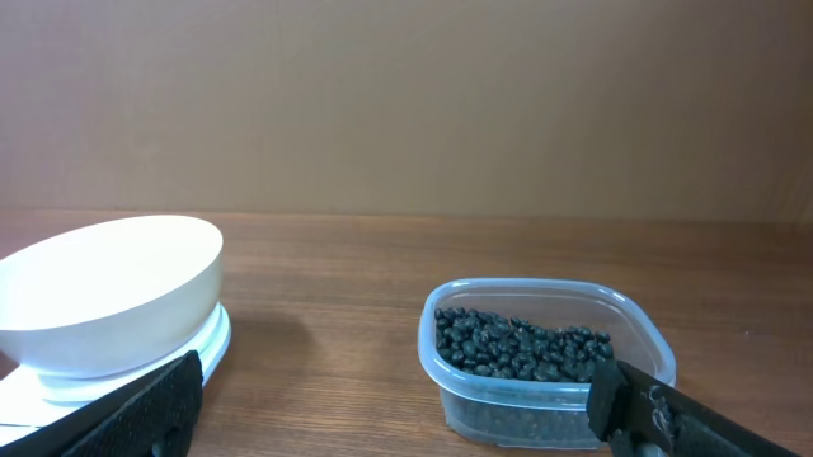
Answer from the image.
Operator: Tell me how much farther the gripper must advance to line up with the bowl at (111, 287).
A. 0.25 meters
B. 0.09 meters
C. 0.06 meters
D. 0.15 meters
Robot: A
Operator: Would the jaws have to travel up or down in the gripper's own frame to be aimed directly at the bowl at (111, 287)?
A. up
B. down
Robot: B
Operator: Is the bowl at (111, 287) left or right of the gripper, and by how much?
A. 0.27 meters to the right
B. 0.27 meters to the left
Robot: B
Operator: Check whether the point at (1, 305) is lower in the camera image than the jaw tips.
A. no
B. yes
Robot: A
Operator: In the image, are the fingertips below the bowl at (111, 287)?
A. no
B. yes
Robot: B
